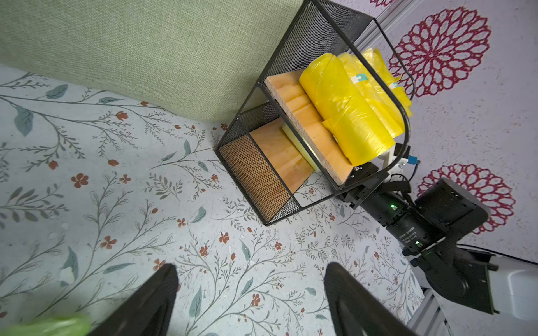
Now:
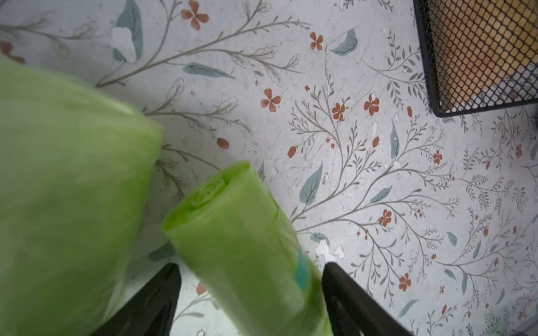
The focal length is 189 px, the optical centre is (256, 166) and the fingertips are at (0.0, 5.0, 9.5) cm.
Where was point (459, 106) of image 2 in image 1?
[277, 216]
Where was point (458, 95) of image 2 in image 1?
[272, 211]
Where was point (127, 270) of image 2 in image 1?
out of view
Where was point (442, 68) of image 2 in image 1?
[257, 204]
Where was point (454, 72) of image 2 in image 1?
[264, 203]
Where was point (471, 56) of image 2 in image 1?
[269, 192]
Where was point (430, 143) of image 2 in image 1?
[270, 240]
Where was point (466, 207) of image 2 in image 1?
[311, 266]
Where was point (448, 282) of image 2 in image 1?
[322, 324]
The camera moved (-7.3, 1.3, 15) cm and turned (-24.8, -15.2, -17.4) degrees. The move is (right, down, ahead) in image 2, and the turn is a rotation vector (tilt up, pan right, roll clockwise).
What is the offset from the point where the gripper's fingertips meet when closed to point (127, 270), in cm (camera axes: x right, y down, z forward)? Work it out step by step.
Match in image 1: out of view, so can't triangulate
Estimated depth: about 10.1 cm
Right of the camera: about -6.8 cm
Down from the camera: about 5.2 cm
From the fingertips = (right, down, depth) - fingertips = (-6.8, 5.2, 10.1) - (0.0, 5.0, 9.5) = (-6.8, 0.2, 0.6) cm
If I closed now, would that point be between the fingertips? no
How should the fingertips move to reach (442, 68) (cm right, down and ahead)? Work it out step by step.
Match in image 1: (257, 204)
Lens distortion: small
With the camera's turn undone = (257, 204) rotated by (24.8, 15.2, 17.4) degrees = (309, 128)
Disparity in x = 309 - 442 = -133 px
Pixels from centre = 309 - 256 = 53 px
Depth = (focal length * move right - pixels from centre * move ahead) / disparity = (189 * (-7.3) - 53 * 15) / (-133) = (-1379.7 - 795) / (-133) = -2174.7 / (-133) = 16.4 cm
Right of the camera: about 16.3 cm
Down from the camera: about -8.0 cm
From the fingertips = (right, down, depth) - fingertips = (16.3, -8.0, 16.4) - (0.0, 5.0, 9.5) = (16.3, -13.0, 6.9) cm
If I closed now, would that point be between the fingertips? no
